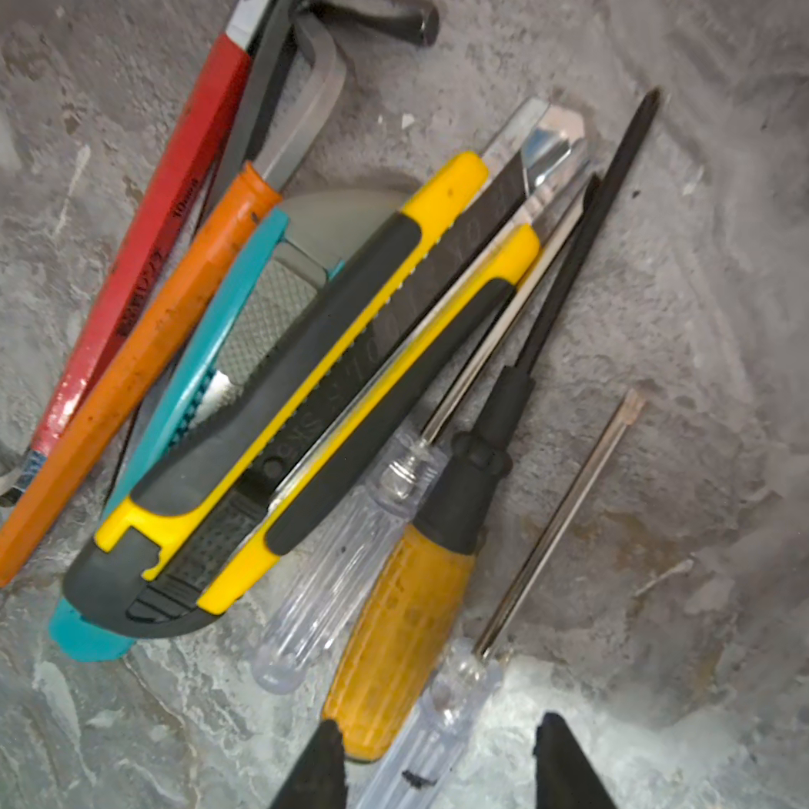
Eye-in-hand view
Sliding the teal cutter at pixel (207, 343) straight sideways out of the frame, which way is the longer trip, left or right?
right

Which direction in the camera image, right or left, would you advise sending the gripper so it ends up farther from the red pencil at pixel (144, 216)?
right

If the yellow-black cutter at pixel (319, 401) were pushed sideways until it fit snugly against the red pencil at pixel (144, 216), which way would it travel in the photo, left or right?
left

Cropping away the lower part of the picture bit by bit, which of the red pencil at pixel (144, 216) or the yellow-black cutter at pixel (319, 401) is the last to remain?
the red pencil

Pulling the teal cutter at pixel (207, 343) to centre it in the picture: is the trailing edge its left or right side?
left

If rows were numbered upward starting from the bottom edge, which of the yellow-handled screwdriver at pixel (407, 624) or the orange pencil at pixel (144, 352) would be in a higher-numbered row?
the orange pencil

